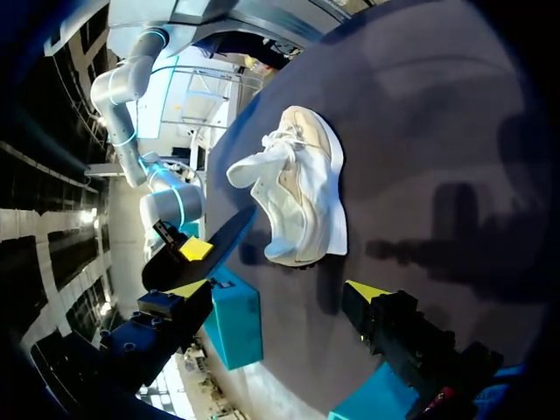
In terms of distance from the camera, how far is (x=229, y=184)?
28.18 inches

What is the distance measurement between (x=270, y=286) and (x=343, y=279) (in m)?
0.242

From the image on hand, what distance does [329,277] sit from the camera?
0.305m

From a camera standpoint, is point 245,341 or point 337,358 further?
point 245,341

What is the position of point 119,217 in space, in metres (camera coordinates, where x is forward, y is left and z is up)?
(4.950, 5.823, -0.109)

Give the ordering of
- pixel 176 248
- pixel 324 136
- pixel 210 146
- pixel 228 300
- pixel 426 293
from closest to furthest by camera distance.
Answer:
pixel 426 293, pixel 176 248, pixel 324 136, pixel 228 300, pixel 210 146

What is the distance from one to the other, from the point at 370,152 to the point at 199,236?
1.574 m

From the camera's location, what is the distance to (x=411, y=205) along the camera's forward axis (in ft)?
0.622

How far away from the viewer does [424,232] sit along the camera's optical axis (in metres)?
0.174

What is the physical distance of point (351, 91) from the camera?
249 mm

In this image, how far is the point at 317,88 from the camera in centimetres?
31.4

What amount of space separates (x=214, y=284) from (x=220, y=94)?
3.410m

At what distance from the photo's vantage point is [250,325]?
0.502 metres

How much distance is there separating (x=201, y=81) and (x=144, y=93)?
10.703ft

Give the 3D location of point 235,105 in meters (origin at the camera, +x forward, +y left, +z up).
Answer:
(2.729, 0.721, 1.876)

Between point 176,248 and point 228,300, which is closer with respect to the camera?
point 176,248

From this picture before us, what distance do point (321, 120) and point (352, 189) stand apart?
129 mm

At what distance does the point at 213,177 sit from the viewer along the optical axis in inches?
37.28

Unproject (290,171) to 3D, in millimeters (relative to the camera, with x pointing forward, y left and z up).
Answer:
(241, -18, 58)

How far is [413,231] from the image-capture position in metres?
0.187

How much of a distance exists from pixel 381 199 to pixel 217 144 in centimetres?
89.7

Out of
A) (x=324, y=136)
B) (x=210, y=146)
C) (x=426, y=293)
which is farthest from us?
(x=210, y=146)

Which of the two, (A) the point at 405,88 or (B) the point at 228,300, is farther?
(B) the point at 228,300
